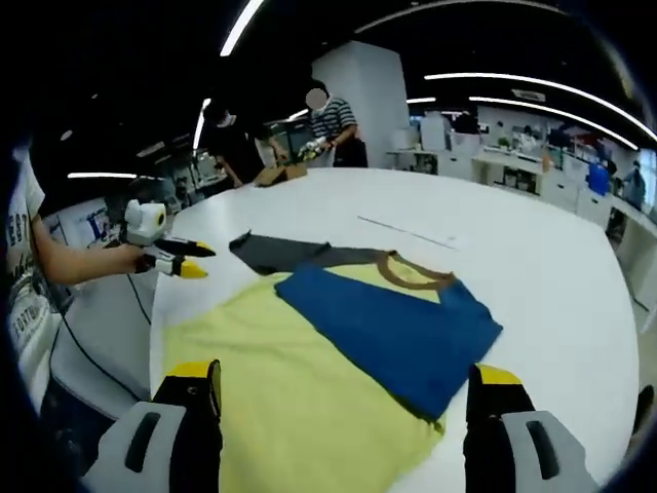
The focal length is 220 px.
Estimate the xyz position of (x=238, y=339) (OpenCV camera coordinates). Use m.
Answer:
(-0.139, 0.107, 0.264)

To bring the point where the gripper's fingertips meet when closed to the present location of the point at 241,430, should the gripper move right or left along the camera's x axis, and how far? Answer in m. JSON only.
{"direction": "left", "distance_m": 0.111}

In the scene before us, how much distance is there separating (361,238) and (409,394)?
1.091 ft

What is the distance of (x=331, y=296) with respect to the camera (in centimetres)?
30.7

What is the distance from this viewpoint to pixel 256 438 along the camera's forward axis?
0.149 meters

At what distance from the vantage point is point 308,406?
0.587ft

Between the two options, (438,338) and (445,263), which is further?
(445,263)

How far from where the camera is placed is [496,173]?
3.081 m

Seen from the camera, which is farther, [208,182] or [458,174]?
[208,182]

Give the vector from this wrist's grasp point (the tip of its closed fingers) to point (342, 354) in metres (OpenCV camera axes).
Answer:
(-0.008, 0.048, 0.099)

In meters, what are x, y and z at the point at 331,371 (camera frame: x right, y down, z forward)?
(-0.009, 0.116, 0.211)

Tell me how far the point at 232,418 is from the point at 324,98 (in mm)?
1884

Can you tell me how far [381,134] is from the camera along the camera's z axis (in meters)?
2.539

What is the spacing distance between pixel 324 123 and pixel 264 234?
53.95 inches

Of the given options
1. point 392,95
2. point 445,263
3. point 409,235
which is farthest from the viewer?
point 392,95

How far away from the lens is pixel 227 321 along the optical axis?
29.6 cm

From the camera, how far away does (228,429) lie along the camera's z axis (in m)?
0.155

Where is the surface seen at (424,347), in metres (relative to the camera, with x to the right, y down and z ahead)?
(0.092, 0.093, 0.210)

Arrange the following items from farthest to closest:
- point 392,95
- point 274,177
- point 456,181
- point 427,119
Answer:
point 392,95 > point 427,119 > point 274,177 > point 456,181

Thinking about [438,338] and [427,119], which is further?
[427,119]

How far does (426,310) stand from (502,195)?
0.666 meters

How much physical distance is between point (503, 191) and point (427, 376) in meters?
0.820

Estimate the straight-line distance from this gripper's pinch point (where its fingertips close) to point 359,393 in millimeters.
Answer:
92

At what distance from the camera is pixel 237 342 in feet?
0.852

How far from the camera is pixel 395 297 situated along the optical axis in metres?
0.283

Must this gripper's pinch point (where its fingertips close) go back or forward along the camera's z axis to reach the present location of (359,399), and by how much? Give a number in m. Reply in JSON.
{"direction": "forward", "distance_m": 0.051}

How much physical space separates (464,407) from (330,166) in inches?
64.69
